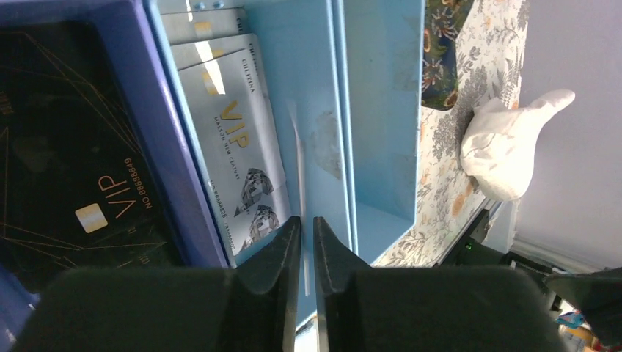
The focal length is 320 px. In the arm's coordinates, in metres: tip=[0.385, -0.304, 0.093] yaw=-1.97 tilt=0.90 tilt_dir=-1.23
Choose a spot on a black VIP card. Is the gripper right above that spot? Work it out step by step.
Black VIP card: pixel (83, 216)
Going straight down, the gripper lands at: (244, 189)
Offset right in the picture ≈ -0.081 m
Offset up in the picture ≈ 0.008 m (measured parallel to the ground, though from here the point appears below the landing spot)
Picture right, in the arm's axes = (cos(yaw), sin(yaw)) = (cos(-1.97), sin(-1.97)) = (-0.389, -0.921)
Picture up, in the arm's axes = (-sin(yaw), cos(yaw)) = (0.921, -0.389)
Move = offset right × picture right + offset up × picture up = -0.081 × (-0.389, -0.921) + 0.008 × (0.921, -0.389) = (0.039, 0.071) m
Goal = tip + move = (0.385, -0.304) + (0.039, 0.071) = (0.424, -0.233) m
Distance to move = √(0.039² + 0.071²) = 0.081 m
Lined up (within 0.02 m)? 0.081 ≥ 0.02, so no
